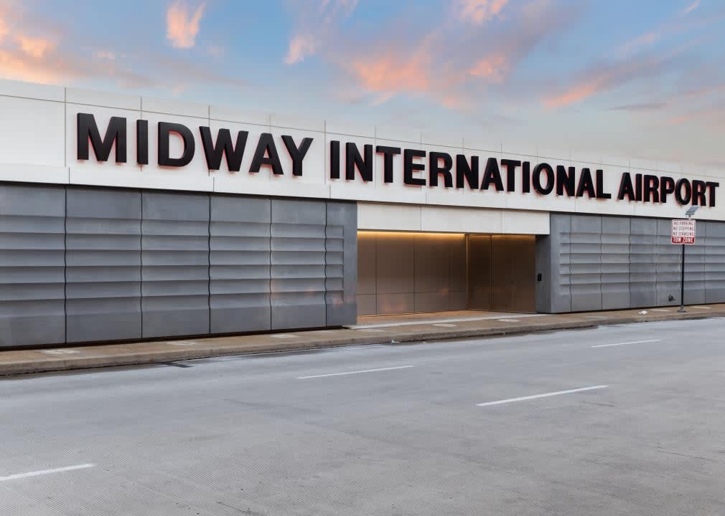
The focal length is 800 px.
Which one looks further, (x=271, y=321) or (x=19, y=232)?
(x=271, y=321)

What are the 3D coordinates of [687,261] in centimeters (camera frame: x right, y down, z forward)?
(1353, 16, 3341)

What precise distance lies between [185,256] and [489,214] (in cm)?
1129

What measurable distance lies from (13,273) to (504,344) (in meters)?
11.2

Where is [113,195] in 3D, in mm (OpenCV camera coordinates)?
(-5631, -1422, 18156)

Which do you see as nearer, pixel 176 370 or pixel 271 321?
pixel 176 370

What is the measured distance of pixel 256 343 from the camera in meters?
18.1

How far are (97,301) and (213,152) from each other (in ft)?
15.0

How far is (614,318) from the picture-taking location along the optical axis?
26.3m

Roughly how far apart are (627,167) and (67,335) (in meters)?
22.0

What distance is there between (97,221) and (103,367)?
4.06 m

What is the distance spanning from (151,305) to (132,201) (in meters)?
2.47

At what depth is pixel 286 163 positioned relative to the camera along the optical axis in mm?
21141

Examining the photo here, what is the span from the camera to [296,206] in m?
21.3

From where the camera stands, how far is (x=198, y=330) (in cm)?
1955

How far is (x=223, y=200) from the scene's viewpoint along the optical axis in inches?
786

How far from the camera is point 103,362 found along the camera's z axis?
15.3m

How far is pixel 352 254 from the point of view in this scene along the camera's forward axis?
74.2 ft

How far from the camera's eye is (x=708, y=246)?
113ft

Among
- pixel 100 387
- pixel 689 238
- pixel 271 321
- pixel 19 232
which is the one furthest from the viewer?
pixel 689 238

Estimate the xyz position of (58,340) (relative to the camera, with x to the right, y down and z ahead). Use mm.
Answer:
(-6621, 1790, 17469)

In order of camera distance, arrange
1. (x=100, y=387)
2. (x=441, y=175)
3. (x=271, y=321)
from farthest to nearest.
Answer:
(x=441, y=175) → (x=271, y=321) → (x=100, y=387)

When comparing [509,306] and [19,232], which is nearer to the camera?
[19,232]
